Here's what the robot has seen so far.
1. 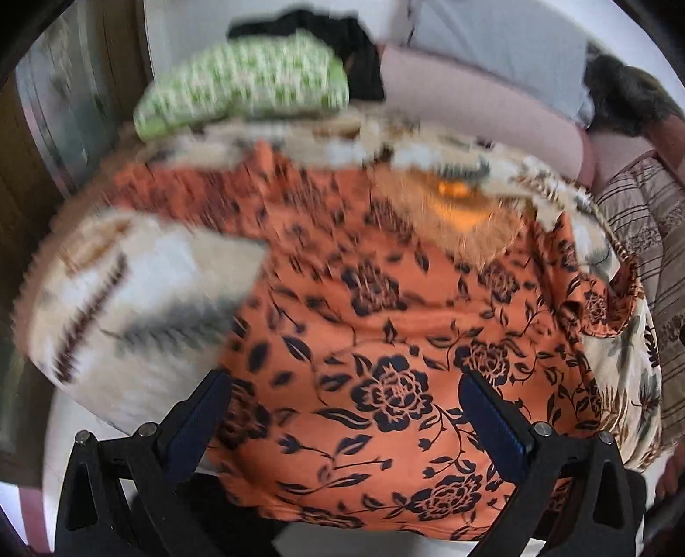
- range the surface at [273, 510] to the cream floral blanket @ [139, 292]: 11.4 inches.
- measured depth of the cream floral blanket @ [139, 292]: 10.4 inches.
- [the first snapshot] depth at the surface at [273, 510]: 6.9 inches.
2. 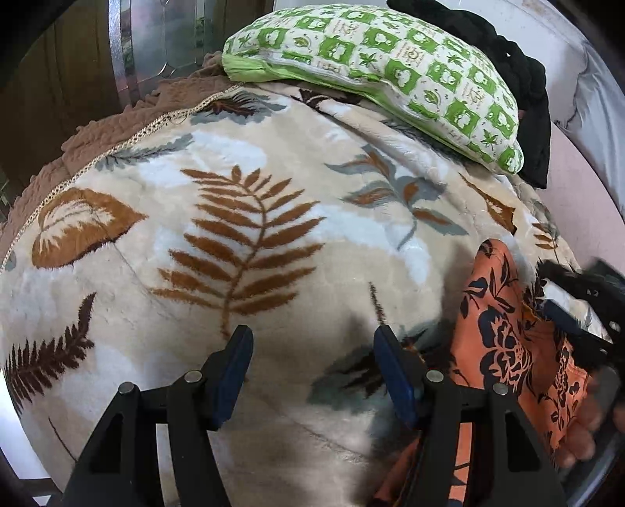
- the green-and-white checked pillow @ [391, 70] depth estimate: 8.4 inches.
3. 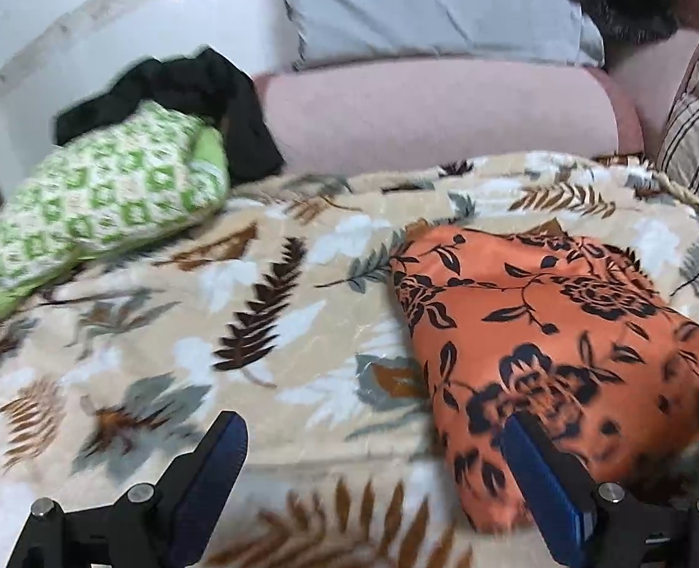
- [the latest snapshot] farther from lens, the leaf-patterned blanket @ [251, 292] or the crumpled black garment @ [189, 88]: The crumpled black garment.
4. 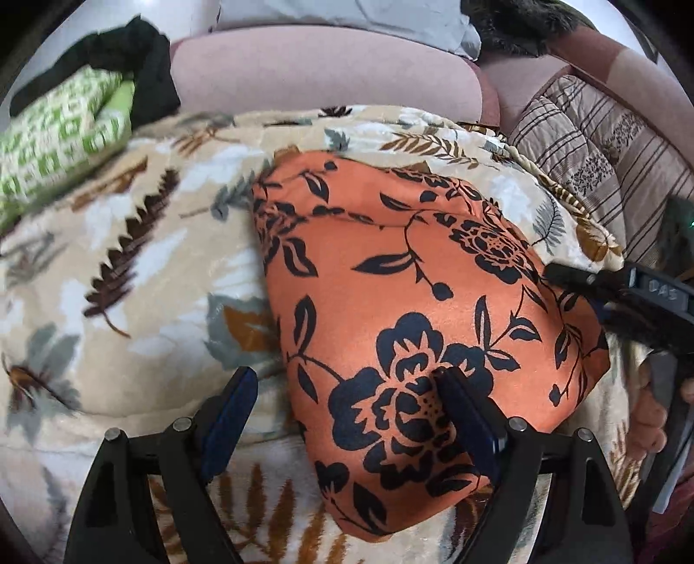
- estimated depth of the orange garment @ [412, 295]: 5.0 inches.
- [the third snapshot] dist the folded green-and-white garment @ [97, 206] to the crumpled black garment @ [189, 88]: 10.3 inches.
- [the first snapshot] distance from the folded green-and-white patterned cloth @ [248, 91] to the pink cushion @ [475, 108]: 20.7 inches.
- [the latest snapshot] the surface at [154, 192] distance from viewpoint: 8.9 inches.
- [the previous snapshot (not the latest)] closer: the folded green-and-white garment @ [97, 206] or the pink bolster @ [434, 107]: The folded green-and-white garment.
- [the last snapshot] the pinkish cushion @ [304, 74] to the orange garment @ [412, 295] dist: 17.1 inches.
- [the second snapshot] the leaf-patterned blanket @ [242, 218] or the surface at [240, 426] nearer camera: The surface at [240, 426].
